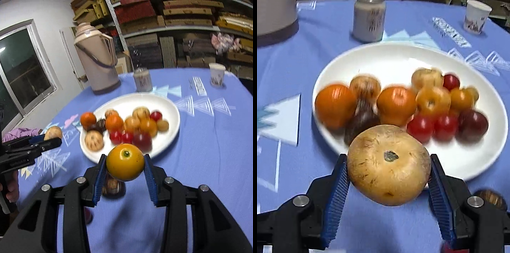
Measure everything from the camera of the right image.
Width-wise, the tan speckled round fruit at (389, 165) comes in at 1.7in.
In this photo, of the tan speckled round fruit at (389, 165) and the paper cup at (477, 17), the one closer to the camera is the tan speckled round fruit.
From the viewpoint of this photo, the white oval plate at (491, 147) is 9.4in away.
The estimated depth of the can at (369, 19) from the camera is 15.8in.
